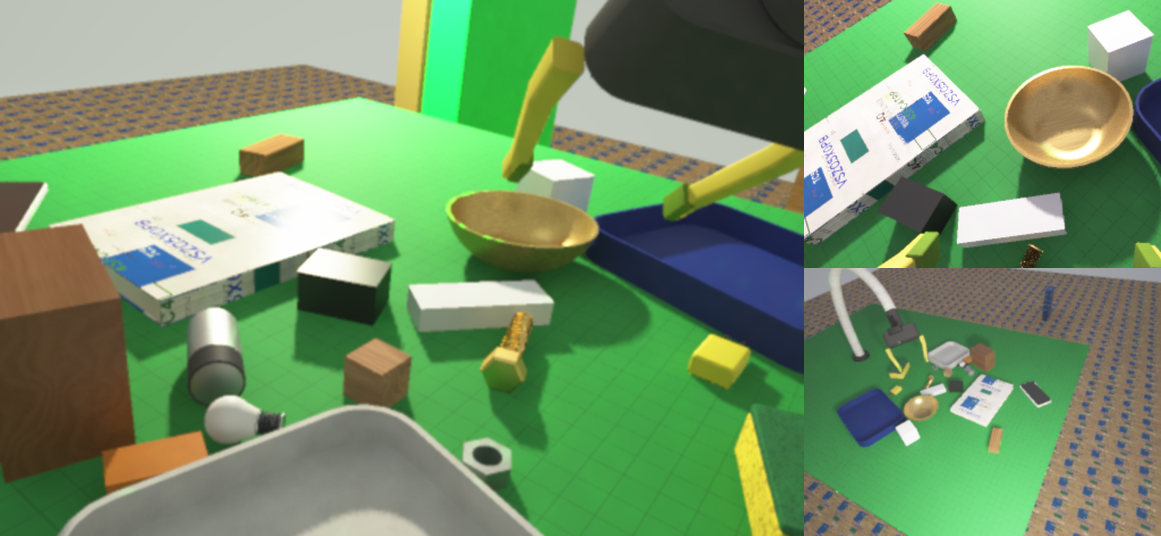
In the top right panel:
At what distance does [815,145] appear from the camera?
16.44 inches

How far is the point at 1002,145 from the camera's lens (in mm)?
336

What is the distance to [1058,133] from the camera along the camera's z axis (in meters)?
0.313

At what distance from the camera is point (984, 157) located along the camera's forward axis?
336 mm

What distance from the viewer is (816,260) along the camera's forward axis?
0.335 metres

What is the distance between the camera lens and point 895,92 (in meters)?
0.430

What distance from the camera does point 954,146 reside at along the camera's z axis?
14.25 inches

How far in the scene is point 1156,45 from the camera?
0.343 m
